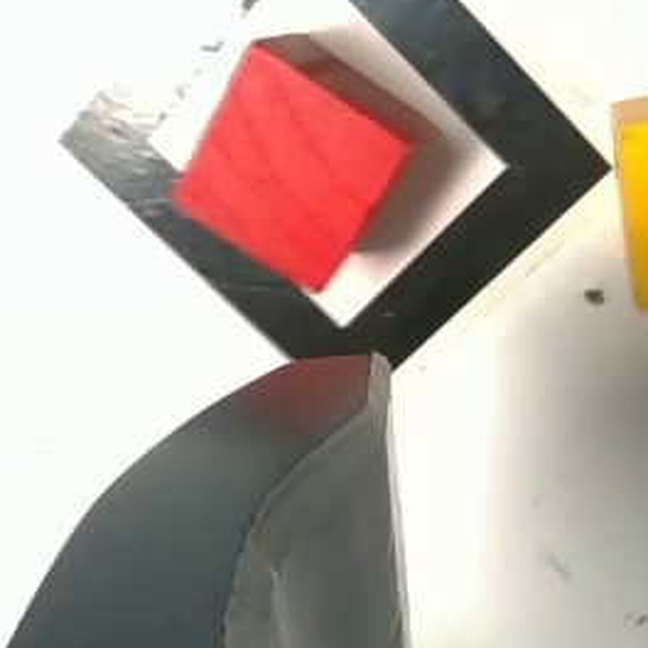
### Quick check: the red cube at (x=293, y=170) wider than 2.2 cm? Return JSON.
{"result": true}

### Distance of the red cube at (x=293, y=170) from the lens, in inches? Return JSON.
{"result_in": 8.1}

